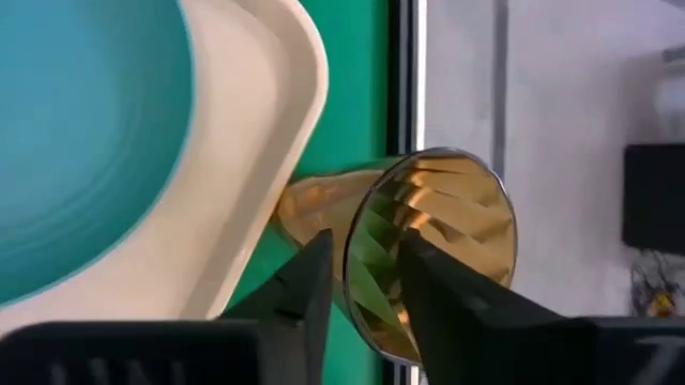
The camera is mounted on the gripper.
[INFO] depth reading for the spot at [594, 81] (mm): 1721
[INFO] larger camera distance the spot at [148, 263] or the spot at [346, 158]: spot at [346, 158]
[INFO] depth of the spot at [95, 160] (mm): 205
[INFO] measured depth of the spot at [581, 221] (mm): 1762
